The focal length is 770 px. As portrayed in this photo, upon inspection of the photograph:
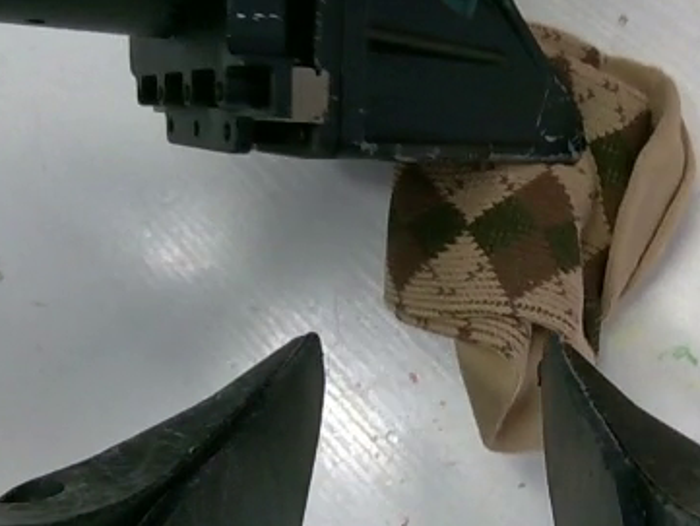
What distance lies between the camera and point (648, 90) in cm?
19.8

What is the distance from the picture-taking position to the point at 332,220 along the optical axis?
243 millimetres

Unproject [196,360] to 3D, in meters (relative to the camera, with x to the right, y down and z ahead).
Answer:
(-0.048, 0.031, 0.250)

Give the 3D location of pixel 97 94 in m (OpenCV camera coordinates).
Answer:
(-0.086, -0.058, 0.276)

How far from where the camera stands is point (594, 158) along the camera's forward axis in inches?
7.54

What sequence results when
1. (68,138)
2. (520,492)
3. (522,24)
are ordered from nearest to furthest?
(522,24)
(520,492)
(68,138)

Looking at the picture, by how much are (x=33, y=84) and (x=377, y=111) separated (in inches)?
6.85

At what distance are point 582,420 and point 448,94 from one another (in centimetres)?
9.2

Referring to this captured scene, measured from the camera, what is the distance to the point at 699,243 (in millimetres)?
208

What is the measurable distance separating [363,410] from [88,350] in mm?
96

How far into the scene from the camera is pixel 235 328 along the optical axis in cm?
24.8

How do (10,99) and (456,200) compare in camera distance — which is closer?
(456,200)

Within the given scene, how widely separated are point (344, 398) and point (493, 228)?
86 mm

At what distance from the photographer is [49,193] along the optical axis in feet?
0.905

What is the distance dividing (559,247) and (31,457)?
0.621 ft

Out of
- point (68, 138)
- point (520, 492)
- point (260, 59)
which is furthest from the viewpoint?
point (68, 138)

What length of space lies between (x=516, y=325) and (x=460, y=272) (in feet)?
0.060

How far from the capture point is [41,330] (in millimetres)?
269

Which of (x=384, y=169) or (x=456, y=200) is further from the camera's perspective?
(x=384, y=169)

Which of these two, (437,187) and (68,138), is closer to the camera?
(437,187)

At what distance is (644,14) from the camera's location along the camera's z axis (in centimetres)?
22.1

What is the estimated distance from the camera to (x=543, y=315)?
0.534 ft

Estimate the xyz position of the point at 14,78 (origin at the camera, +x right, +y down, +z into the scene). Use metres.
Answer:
(-0.117, -0.065, 0.287)
